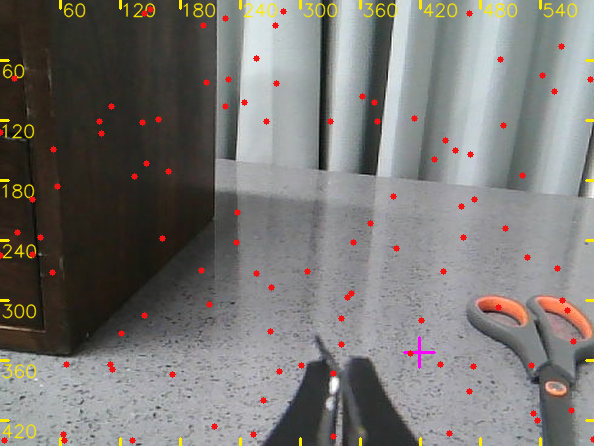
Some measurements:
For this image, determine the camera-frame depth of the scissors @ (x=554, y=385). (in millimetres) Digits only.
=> 309
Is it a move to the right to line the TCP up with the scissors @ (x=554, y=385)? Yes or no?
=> Yes.
